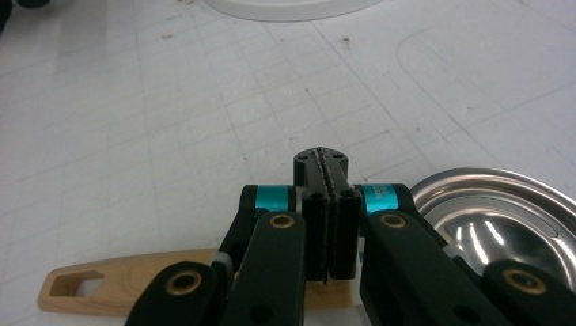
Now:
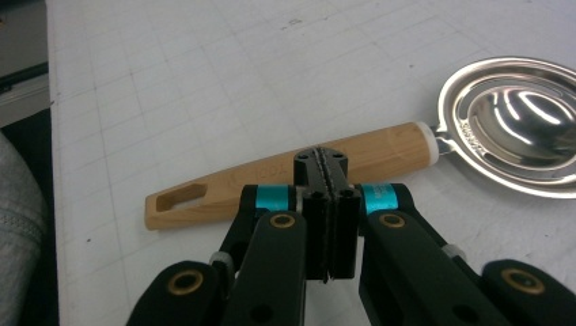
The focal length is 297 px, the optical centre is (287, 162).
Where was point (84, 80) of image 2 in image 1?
out of view
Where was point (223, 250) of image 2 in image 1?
on the gripper
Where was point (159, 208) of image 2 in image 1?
moved
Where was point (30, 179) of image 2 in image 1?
out of view
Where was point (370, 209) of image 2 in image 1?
on the gripper
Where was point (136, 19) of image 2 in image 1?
[46, 195]
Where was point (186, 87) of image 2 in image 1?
out of view
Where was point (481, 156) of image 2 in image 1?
out of view
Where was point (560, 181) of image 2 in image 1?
out of view
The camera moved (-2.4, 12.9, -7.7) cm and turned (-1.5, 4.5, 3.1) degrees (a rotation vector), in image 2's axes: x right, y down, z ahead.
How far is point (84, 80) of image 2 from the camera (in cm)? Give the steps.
In image 1: out of view, so can't triangulate
Estimated depth ≈ 19.0 cm
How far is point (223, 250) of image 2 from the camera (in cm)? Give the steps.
In image 1: it moves with the camera, so can't triangulate
Estimated depth ≈ 7.1 cm
